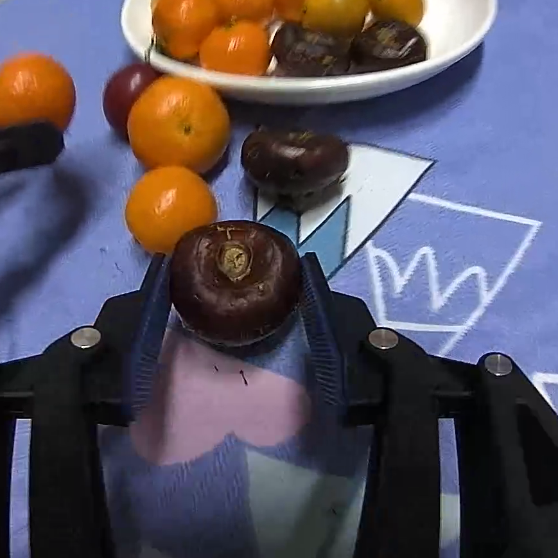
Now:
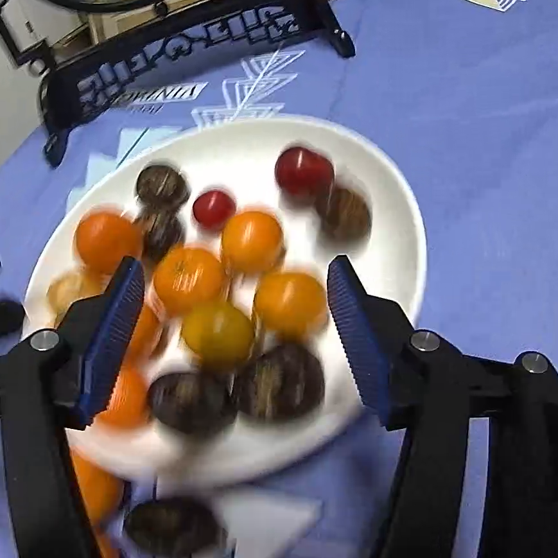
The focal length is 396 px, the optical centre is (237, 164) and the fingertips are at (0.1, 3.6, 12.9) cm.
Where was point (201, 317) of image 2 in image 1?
out of view
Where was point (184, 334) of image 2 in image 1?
[305, 7]
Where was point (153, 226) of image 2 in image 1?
out of view
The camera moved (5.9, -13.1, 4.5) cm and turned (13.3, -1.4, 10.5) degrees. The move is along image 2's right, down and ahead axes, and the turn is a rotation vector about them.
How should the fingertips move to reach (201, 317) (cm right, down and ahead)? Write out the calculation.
In image 1: out of view, so can't triangulate
Depth ≈ 18.3 cm
Right of the camera ≈ -1.7 cm
Down from the camera ≈ 7.5 cm
Offset = (right, down, depth) − fingertips = (-1.7, 7.5, 18.3) − (0.1, 3.6, 12.9) = (-1.8, 3.9, 5.4) cm
If I closed now, would that point be between the fingertips? no
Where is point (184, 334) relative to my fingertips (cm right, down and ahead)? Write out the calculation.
In image 1: (305, 7)
Lens distortion: too large to triangulate
Depth ≈ 18.4 cm
Right of the camera ≈ -2.6 cm
Down from the camera ≈ 8.5 cm
Offset = (right, down, depth) − fingertips = (-2.6, 8.5, 18.4) − (0.1, 3.6, 12.9) = (-2.7, 4.9, 5.5) cm
If I closed now, would that point be between the fingertips? no
